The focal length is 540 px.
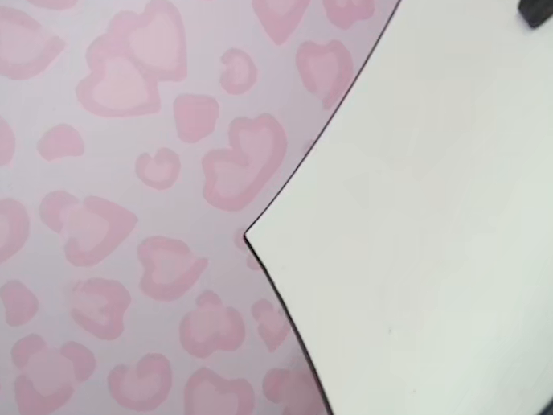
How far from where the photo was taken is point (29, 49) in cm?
53.1

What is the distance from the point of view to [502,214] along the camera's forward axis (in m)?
0.180

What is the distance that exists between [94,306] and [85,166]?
124 millimetres

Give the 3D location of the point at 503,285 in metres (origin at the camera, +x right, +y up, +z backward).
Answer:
(0.074, -0.024, -0.165)

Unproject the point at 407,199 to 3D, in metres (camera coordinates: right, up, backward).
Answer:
(0.057, 0.003, -0.229)

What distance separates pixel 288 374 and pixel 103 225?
0.760ft

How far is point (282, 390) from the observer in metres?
0.567

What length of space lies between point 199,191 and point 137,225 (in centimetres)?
6.6

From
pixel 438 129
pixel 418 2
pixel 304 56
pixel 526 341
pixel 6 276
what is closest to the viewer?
pixel 526 341

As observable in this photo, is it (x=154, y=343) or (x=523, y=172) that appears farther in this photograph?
(x=154, y=343)

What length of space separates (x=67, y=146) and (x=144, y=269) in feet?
0.412

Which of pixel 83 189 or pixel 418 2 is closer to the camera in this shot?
pixel 418 2

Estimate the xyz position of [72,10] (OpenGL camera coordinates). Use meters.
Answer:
(-0.180, 0.165, -0.537)

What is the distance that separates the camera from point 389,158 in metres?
0.253

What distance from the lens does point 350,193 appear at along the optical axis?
26.4cm

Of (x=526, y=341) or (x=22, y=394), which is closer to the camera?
(x=526, y=341)

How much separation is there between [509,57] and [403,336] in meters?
0.113

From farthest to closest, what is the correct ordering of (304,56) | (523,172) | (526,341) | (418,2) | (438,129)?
(304,56)
(418,2)
(438,129)
(523,172)
(526,341)

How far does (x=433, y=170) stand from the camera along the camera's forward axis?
0.730 feet

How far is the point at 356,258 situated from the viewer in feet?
0.786

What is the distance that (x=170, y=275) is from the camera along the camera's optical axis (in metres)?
0.549

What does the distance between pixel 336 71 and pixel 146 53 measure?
0.186 meters

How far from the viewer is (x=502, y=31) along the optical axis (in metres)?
0.221
